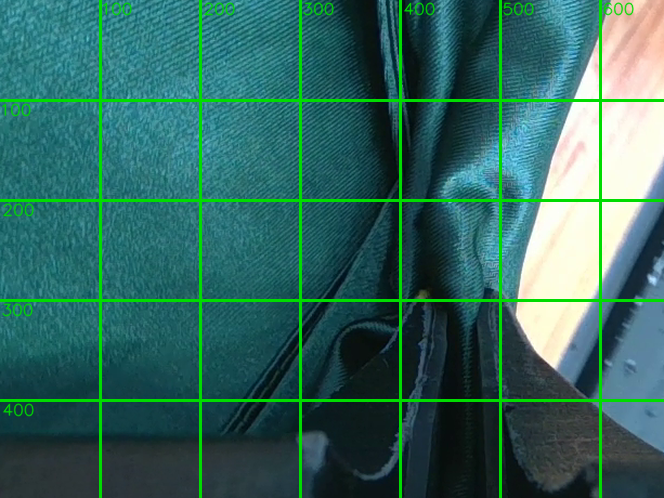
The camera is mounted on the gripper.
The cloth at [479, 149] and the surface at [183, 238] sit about 5.6 cm from each other.
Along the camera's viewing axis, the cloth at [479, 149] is 13.3 cm out.
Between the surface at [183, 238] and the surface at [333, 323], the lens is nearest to the surface at [183, 238].
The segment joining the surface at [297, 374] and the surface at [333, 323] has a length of 1.2 cm.
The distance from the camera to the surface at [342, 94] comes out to 13.2 cm.
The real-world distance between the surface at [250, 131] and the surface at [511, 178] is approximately 5.1 cm.
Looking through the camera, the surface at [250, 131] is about 12.0 cm away.
